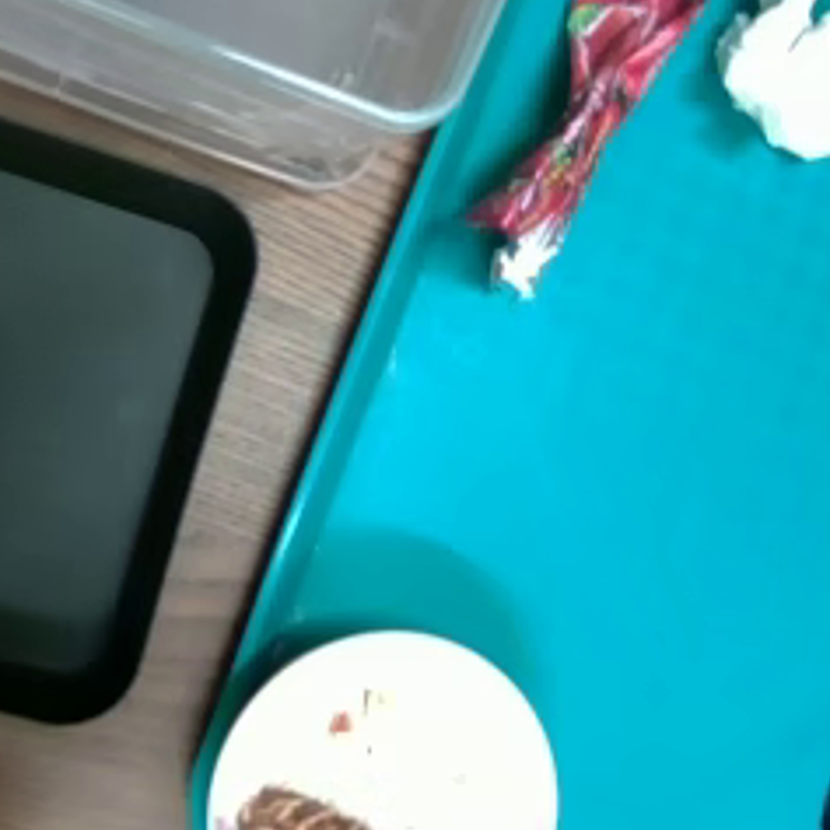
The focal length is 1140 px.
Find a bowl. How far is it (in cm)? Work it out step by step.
Pixel: (390, 726)
Endpoints: (208, 812), (555, 812)
Size in pixels = 555 − 208 = 347 px
Real size ≈ 12.1 cm
Distance from the camera = focal length × real size / size in pixels = 1140 × 12.1 / 347 = 39.8 cm
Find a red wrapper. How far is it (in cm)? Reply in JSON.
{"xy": [628, 22], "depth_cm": 42.4}
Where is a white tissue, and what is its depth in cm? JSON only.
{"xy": [810, 75], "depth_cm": 42.9}
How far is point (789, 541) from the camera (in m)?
0.458
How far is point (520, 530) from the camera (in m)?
0.438
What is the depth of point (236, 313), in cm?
41.6
